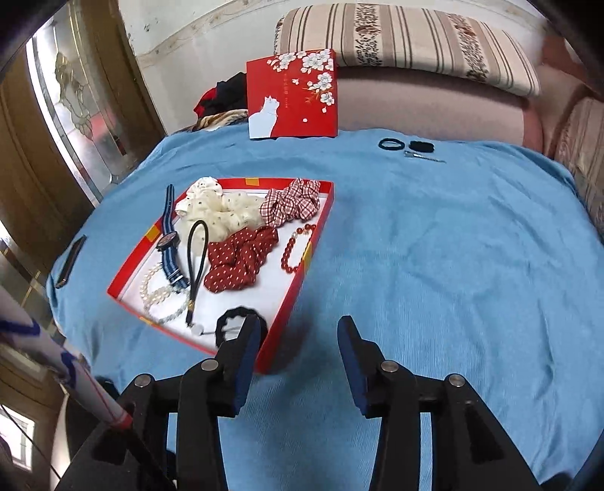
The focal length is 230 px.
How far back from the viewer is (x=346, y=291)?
0.225 meters

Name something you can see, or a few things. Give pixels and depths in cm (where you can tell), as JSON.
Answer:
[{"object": "striped watch", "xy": [168, 240], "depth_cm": 30.4}, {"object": "white cat", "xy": [265, 120], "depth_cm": 50.9}, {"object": "black hair tie", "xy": [231, 314]}, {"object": "red tray", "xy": [281, 324], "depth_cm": 20.4}, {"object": "hairpin", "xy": [422, 156], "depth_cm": 36.4}, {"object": "red bead bracelet", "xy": [295, 249]}]

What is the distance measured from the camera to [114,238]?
0.380 meters

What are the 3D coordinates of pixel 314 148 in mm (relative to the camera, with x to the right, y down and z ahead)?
(34, -233, 445)

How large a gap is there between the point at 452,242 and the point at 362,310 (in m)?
0.148

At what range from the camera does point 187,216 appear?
0.986ft

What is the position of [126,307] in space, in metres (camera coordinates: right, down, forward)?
(-0.238, 0.066, 0.250)

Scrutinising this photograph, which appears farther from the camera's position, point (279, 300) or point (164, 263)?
point (164, 263)

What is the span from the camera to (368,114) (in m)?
0.494

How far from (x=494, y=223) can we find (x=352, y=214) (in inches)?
8.50

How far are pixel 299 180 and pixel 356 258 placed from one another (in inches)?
5.54

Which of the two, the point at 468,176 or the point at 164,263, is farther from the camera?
the point at 468,176

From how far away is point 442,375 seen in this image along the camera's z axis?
0.150m

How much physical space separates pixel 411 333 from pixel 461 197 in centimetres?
24.0

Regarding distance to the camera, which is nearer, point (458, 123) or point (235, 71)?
point (458, 123)

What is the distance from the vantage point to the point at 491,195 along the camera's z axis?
0.268 meters

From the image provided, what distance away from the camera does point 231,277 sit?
22.5 cm

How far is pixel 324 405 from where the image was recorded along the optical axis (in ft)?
0.520
